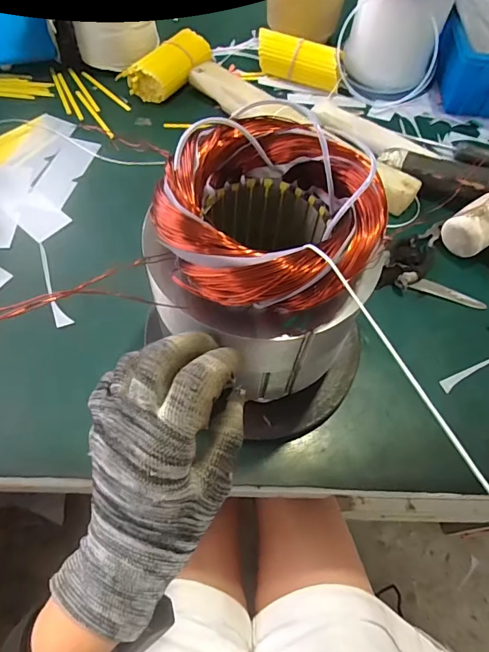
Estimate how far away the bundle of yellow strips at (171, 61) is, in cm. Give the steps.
Edges: (130, 94), (206, 40)
True span ≈ 12.7 cm
Apparent span = √((206 - 130)² + (94 - 40)²) = 93 px
Focal length ≈ 430 px
Distance from the camera = focal length × true span / apparent span = 430 × 12.7 / 93 = 58.7 cm
